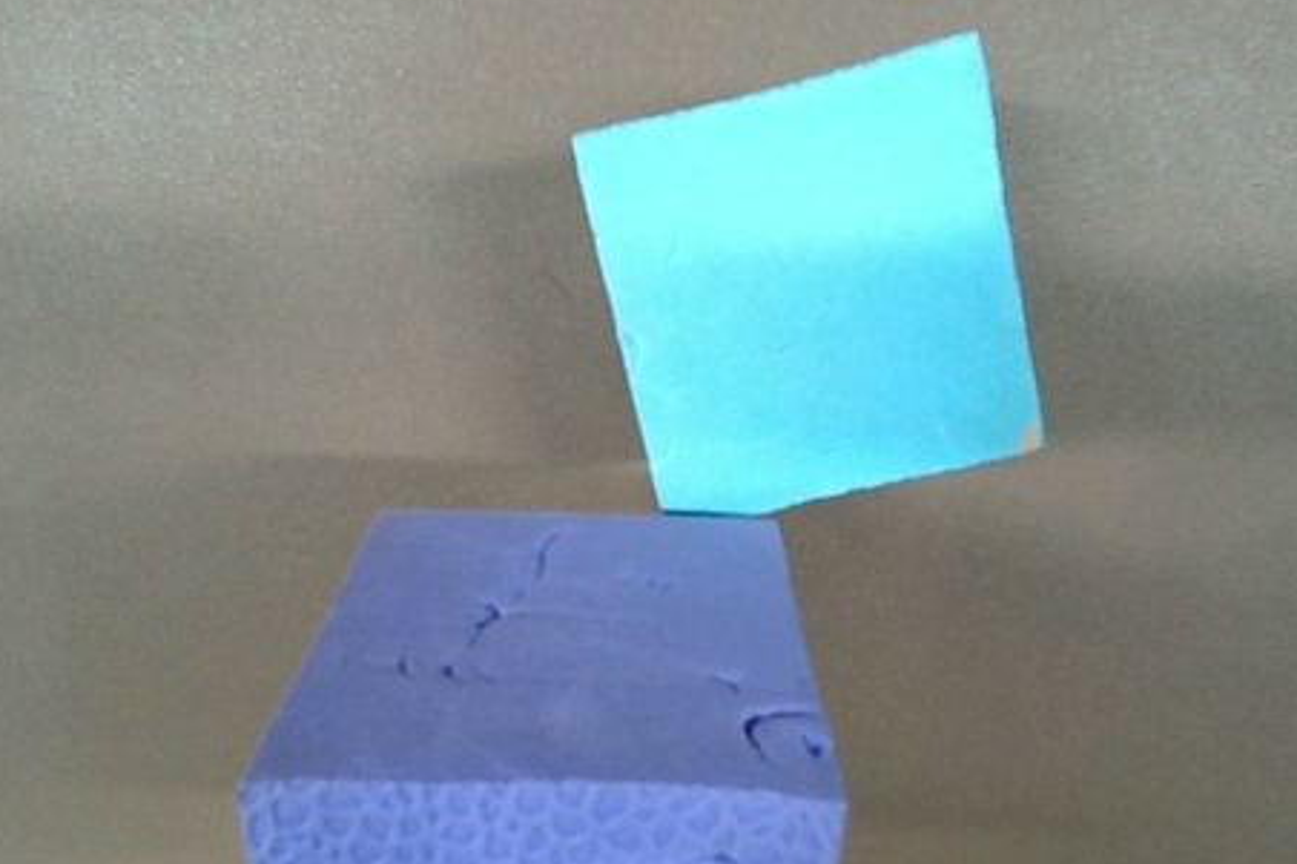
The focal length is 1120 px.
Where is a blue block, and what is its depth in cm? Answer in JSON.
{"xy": [804, 242], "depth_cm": 16.0}
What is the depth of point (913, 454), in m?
0.167
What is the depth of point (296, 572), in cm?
23.6
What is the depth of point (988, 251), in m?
0.159
